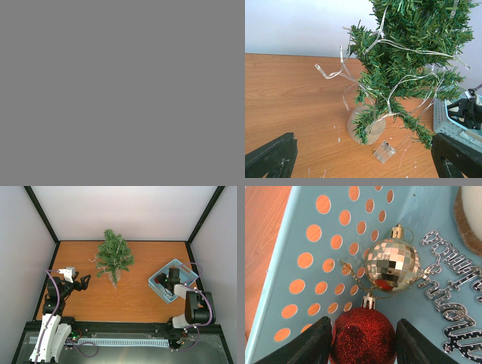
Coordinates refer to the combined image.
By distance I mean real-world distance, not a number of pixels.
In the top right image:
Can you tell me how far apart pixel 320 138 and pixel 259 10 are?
16.93 inches

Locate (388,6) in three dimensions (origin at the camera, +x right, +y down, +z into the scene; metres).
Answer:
(0.032, -0.104, 0.180)

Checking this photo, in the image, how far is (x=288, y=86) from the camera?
433mm

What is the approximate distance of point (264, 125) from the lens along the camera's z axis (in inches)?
12.83

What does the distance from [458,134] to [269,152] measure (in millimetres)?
522

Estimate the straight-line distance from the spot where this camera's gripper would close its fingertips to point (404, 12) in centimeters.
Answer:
17.1

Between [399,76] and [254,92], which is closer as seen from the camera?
[399,76]

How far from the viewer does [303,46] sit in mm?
577

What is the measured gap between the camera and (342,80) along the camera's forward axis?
1.773ft

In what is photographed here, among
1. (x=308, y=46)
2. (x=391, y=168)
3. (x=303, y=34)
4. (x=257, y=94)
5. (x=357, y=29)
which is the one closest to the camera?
(x=357, y=29)

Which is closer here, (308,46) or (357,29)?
(357,29)

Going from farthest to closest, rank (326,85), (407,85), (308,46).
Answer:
(308,46)
(326,85)
(407,85)

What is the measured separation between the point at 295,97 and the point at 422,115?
0.441 metres

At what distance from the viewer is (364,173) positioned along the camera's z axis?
1.051 ft

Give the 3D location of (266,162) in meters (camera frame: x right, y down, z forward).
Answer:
(-0.047, 0.036, 0.070)

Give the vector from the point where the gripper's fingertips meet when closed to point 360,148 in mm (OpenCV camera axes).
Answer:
(-5, 113, 267)

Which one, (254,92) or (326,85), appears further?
(326,85)

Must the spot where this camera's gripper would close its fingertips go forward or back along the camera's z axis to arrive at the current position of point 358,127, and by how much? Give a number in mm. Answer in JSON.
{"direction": "forward", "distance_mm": 129}

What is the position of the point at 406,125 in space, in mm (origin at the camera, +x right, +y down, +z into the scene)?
(81, 66, 263)

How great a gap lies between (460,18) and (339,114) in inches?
13.48

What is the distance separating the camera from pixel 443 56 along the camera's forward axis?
0.675 ft

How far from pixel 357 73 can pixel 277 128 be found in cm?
35.7

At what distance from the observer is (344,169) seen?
1.027 ft

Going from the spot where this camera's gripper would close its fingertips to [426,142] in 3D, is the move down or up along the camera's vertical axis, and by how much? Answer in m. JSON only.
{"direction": "down", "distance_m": 0.057}

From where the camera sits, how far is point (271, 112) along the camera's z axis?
35.4 centimetres

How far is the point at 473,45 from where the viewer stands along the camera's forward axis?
2.419 feet

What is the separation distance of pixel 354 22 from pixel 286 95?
1.293 feet
